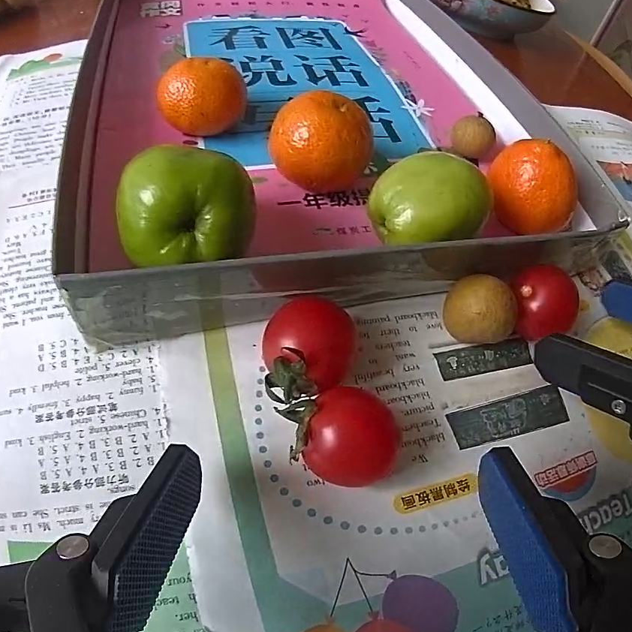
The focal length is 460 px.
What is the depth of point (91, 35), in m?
0.172
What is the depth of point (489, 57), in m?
0.240
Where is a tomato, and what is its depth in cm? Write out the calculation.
Pixel: (309, 333)
Edge pixels: (262, 358), (356, 332)
Span in pixels = √((356 - 262)² + (358 - 332)²) = 98 px
Physical span ≈ 2.9 cm
Depth = focal length × physical span / span in pixels = 460 × 2.9 / 98 = 13.6 cm
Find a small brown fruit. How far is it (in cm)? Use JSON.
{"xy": [472, 136], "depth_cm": 20.5}
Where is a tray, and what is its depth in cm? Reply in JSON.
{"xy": [359, 35], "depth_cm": 27.7}
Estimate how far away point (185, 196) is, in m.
0.113
